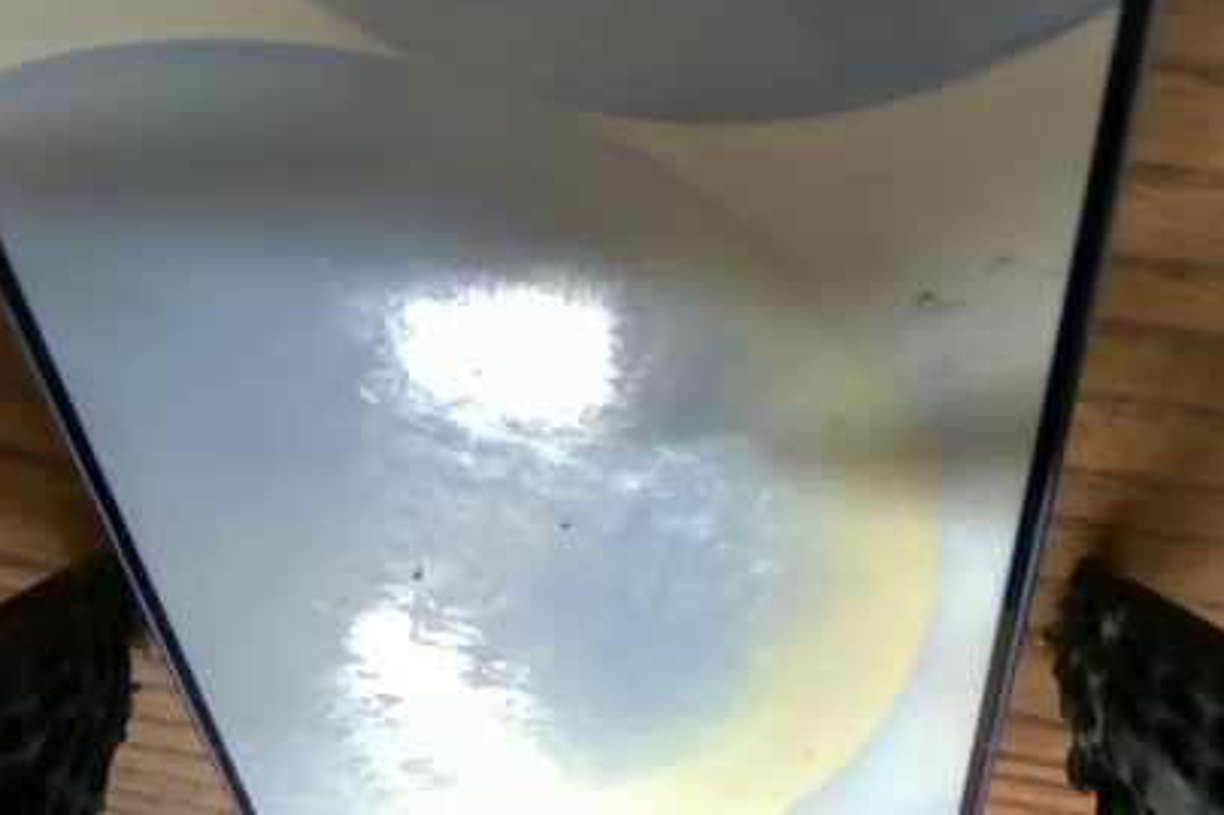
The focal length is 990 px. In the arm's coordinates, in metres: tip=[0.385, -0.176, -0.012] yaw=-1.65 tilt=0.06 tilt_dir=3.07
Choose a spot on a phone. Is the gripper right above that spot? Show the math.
Phone: at (525, 74)
Spot straight below the gripper: (595, 620)
Error right in the picture ~ -0.004 m
Error up in the picture ~ 0.055 m
Picture right, in the arm's axes = (cos(yaw), sin(yaw)) = (cos(-1.65), sin(-1.65)) = (-0.079, -0.997)
Picture up, in the arm's axes = (-sin(yaw), cos(yaw)) = (0.997, -0.079)
Move = error right * picture right + error up * picture up = -0.004 * (-0.079, -0.997) + 0.055 * (0.997, -0.079) = (0.055, 0.000) m
Target = tip + move = (0.385, -0.176) + (0.055, 0.000) = (0.440, -0.176) m
Distance to move = sqrt(0.055**2 + 0.000**2) = 0.055 m
Lined up (within 0.02 m)? 0.055 >= 0.02, so no
